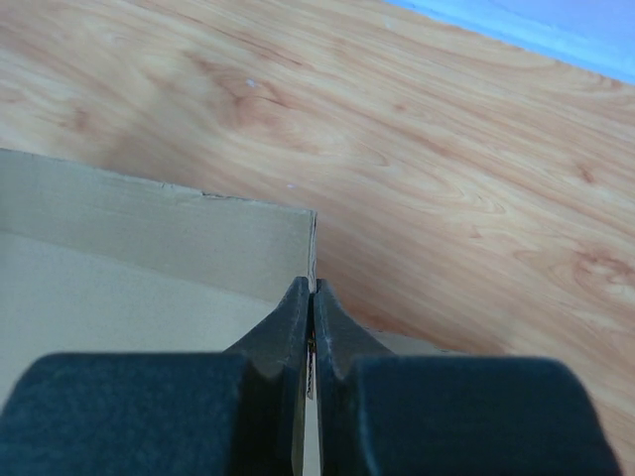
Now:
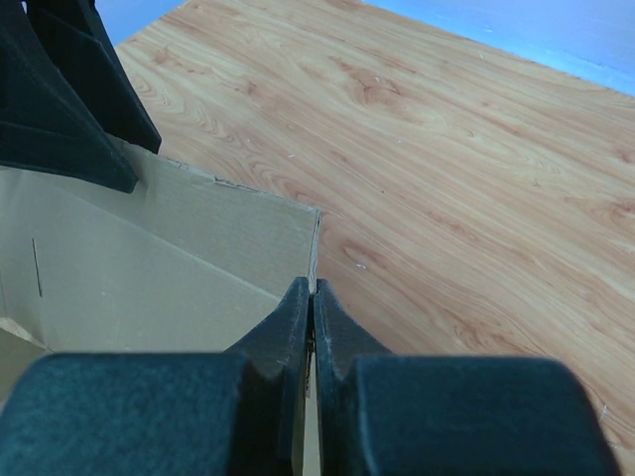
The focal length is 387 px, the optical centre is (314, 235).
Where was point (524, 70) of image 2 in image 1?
[447, 44]
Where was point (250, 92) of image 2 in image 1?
[81, 127]
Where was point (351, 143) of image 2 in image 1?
hidden
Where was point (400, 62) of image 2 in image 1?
[279, 50]
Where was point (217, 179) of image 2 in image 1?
moved
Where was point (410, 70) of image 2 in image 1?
[294, 62]
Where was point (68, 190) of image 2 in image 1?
out of view
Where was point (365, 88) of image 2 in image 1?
[236, 101]
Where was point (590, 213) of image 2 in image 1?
[548, 273]
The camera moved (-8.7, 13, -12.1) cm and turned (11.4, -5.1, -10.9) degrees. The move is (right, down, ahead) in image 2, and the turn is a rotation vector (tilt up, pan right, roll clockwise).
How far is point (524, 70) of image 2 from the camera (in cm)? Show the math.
Match in image 1: (447, 44)
Lens distortion: small
Without the rotation = (447, 44) rotated by (-11.4, 5.1, 10.9) degrees = (502, 157)
Shift in y = 157 − 70 = 87 px
Pixels from centre = 157 − 235 = -78 px
Depth = (focal length × move down − pixels from centre × move ahead) / shift = (387 × 13 − (-78) × (-12.1)) / 87 = (5031 − 943.8) / 87 = 4087.2 / 87 = 47.0 cm
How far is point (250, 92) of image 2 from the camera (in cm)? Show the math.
Match in image 1: (81, 127)
Lens distortion: small
Without the rotation = (81, 127) rotated by (-11.4, 5.1, 10.9) degrees = (149, 174)
Shift in x = 149 − 250 = -101 px
Pixels from centre = 149 − 314 = -165 px
Depth = (focal length × move right − pixels from centre × move ahead) / shift = (387 × (-8.7) − (-165) × (-12.1)) / (-101) = (-3366.9 − 1996.5) / (-101) = -5363.4 / (-101) = 53.1 cm
